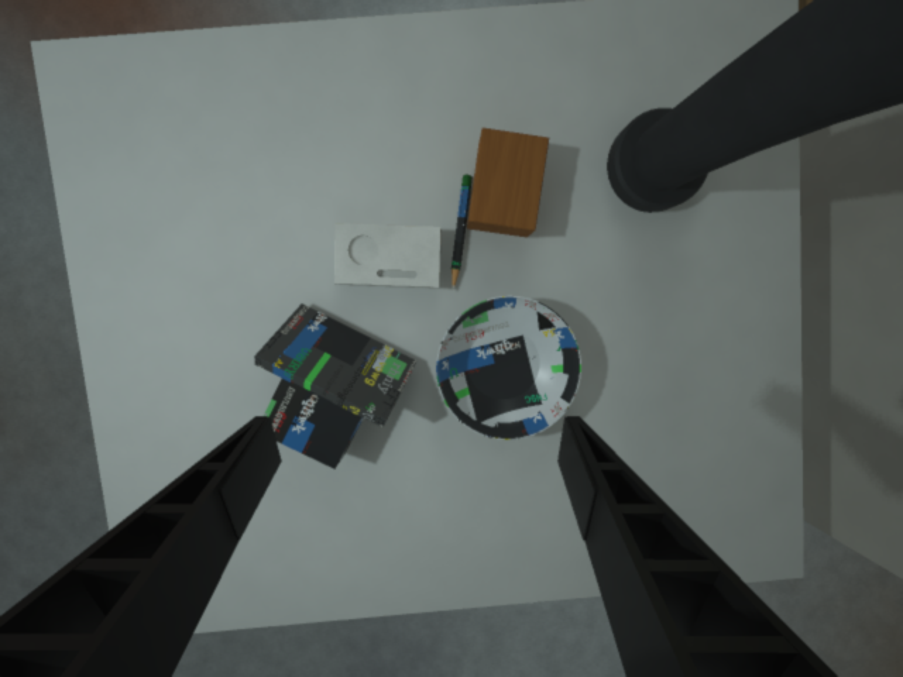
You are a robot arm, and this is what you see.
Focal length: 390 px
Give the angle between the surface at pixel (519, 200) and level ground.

~0 degrees

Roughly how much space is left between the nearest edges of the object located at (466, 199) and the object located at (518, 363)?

~3.1 cm

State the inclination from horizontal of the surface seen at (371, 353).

~45 degrees

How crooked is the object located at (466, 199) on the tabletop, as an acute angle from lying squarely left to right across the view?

~83 degrees

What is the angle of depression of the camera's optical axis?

~85 degrees

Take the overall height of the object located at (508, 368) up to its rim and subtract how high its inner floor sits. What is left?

~3.2 cm

